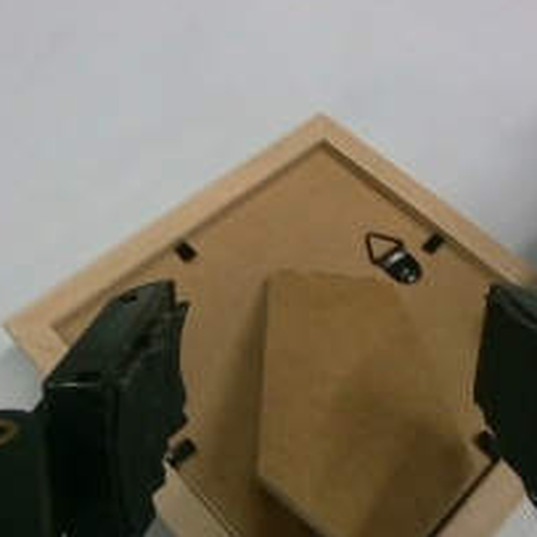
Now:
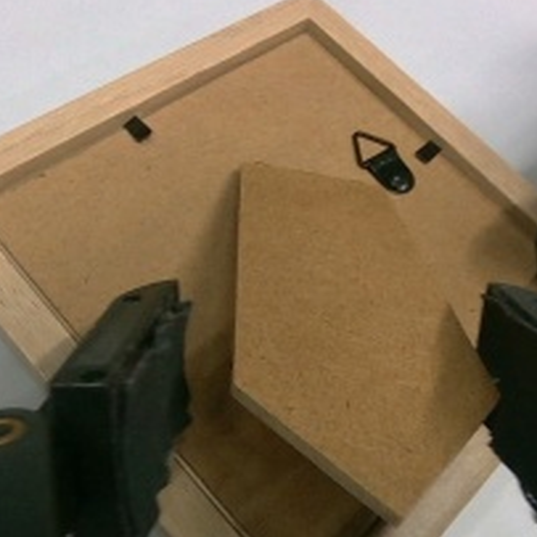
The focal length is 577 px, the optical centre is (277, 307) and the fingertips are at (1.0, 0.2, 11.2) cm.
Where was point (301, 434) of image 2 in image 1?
[308, 511]
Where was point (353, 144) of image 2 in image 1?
[366, 244]
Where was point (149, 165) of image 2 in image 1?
[195, 282]
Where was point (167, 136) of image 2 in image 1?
[209, 255]
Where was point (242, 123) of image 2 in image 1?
[270, 236]
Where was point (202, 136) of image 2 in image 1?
[237, 252]
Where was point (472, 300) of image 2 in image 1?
[463, 381]
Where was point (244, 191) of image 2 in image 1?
[271, 300]
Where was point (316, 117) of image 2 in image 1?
[333, 224]
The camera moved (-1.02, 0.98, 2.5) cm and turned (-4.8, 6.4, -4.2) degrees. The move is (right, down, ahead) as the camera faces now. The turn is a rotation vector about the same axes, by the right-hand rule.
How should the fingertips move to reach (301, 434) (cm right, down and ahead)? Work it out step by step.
Same point in image 1: (308, 511)
Lens distortion: small
Corrected for the turn = (308, 511) rotated by (4.8, -6.4, 4.2) degrees = (231, 458)
Disparity in x = 231 - 301 = -70 px
Pixels from centre = 231 - 277 = -46 px
Depth = (focal length · move right - pixels from centre · move ahead) / disparity = (577 · (-1.02) - (-46) · 2.5) / (-70) = (-588.54 - (-115)) / (-70) = -473.54 / (-70) = 6.8 cm
Right of the camera = (x - centre x) · depth / focal length = (301 - 277) · 6.8 / 577 = 0.3 cm
Down from the camera = (y - centre y) · depth / focal length = (434 - 307) · 6.8 / 577 = 1.5 cm
From the fingertips = (right, down, depth) - fingertips = (0.3, 1.5, 6.8) - (1.0, 0.2, 11.2) = (-0.7, 1.3, -4.4) cm
Would closing now pinch that exact spot? maybe
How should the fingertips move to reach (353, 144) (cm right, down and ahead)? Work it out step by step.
Same point in image 1: (366, 244)
Lens distortion: small
Corrected for the turn = (366, 244) rotated by (4.8, -6.4, 4.2) degrees = (308, 200)
Disparity in y = 200 - 144 = 56 px
Pixels from centre = 200 - 307 = -107 px
Depth = (focal length · move down - pixels from centre · move ahead) / disparity = (577 · 0.98 - (-107) · 2.5) / 56 = (565.46 - (-267.5)) / 56 = 832.96 / 56 = 14.9 cm
Right of the camera = (x - centre x) · depth / focal length = (353 - 277) · 14.9 / 577 = 2.0 cm
Down from the camera = (y - centre y) · depth / focal length = (144 - 307) · 14.9 / 577 = -4.2 cm
From the fingertips = (right, down, depth) - fingertips = (2.0, -4.2, 14.9) - (1.0, 0.2, 11.2) = (1.0, -4.4, 3.7) cm
Would closing now pinch that exact spot? no
